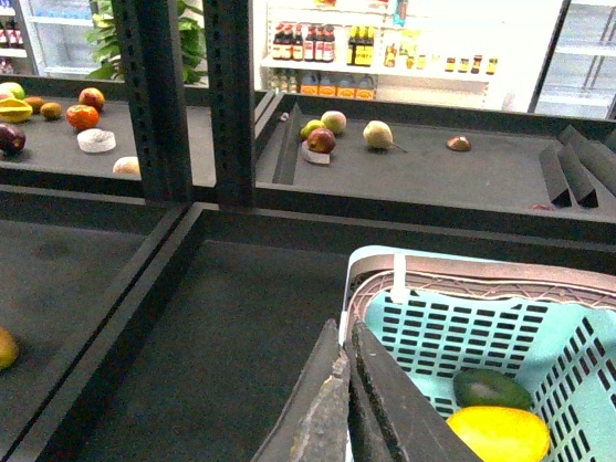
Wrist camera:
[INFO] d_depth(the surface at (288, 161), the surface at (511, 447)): 71.9 cm
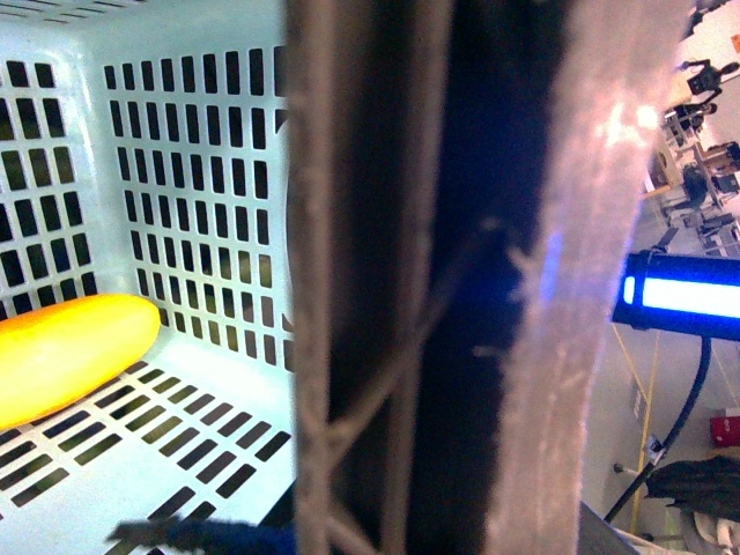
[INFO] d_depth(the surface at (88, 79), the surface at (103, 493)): 4.7 cm
